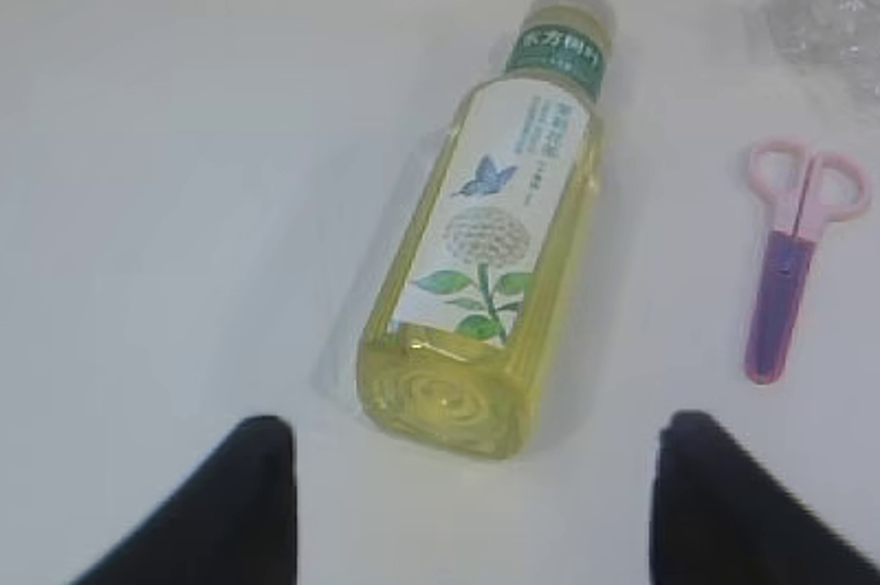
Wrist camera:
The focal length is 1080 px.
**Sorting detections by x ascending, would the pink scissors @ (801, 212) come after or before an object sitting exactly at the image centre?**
After.

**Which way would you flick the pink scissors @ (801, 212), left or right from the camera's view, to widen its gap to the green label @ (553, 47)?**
Right.

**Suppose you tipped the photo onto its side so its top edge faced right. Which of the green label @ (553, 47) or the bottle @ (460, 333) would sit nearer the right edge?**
The green label.

